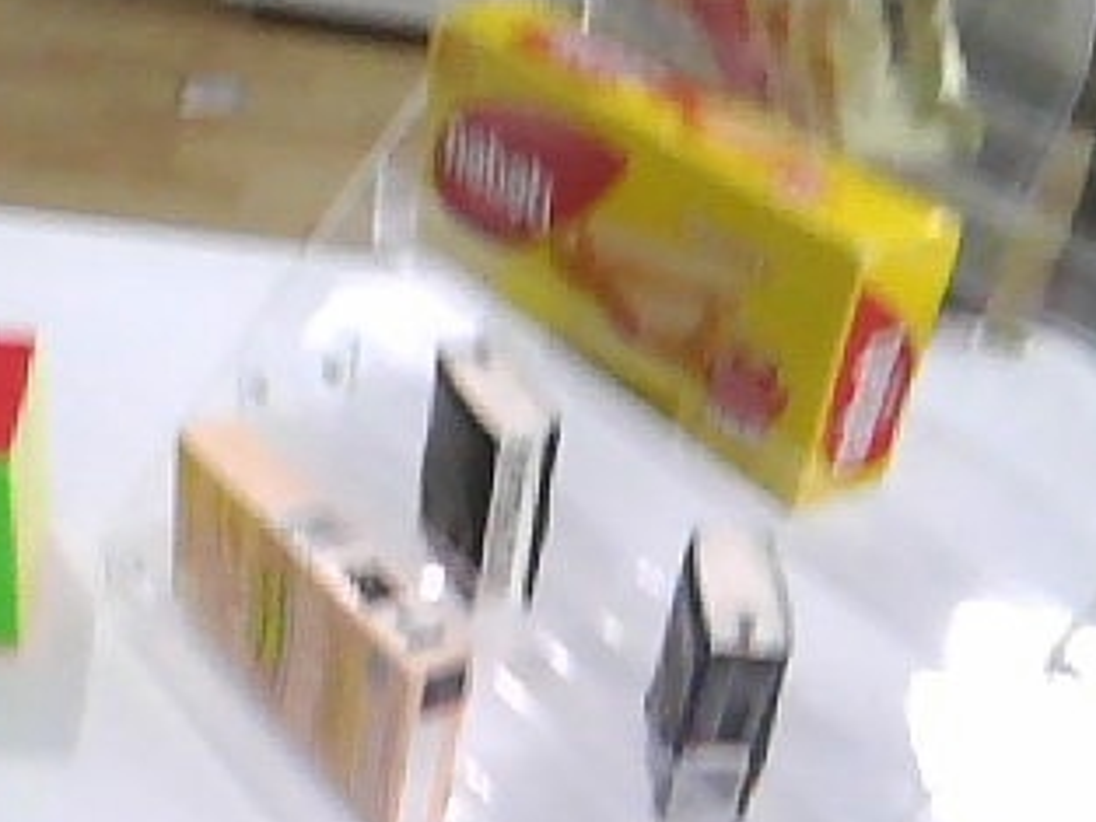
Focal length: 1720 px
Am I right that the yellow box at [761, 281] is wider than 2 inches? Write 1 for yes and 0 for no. 1
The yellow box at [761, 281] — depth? Roughly 47.0 centimeters.
